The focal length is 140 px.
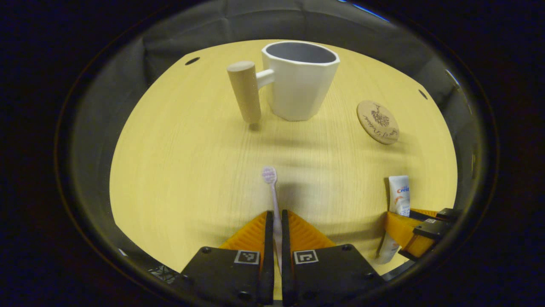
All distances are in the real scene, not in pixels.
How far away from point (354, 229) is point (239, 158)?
19.0 centimetres

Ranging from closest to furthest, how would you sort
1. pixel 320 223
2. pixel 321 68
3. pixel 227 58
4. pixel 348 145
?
pixel 321 68, pixel 320 223, pixel 348 145, pixel 227 58

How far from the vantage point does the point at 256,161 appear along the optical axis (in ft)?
0.554

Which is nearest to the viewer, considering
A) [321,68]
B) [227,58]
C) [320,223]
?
[321,68]

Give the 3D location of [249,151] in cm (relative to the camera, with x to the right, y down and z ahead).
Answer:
(-3.1, -0.6, 17.3)

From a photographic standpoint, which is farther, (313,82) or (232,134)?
(232,134)

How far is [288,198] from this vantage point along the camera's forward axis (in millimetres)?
153

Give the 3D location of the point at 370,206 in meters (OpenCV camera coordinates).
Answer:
(0.135, 0.079, 0.141)

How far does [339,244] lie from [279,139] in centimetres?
18.4

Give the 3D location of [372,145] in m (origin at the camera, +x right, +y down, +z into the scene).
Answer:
(0.155, -0.018, 0.171)

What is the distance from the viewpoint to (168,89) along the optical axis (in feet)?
0.786

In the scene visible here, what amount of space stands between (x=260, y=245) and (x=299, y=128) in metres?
0.162

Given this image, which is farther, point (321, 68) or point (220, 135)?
point (220, 135)

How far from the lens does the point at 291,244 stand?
80 mm

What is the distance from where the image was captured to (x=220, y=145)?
178mm

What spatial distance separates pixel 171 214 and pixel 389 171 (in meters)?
0.344

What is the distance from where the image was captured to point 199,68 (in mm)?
259

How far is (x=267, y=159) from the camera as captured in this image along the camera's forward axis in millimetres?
169

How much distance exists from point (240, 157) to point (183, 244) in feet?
0.594

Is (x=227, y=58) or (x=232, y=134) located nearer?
(x=232, y=134)

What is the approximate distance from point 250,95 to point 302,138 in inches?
3.77

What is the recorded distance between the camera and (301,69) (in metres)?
0.097

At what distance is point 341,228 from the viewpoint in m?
0.135
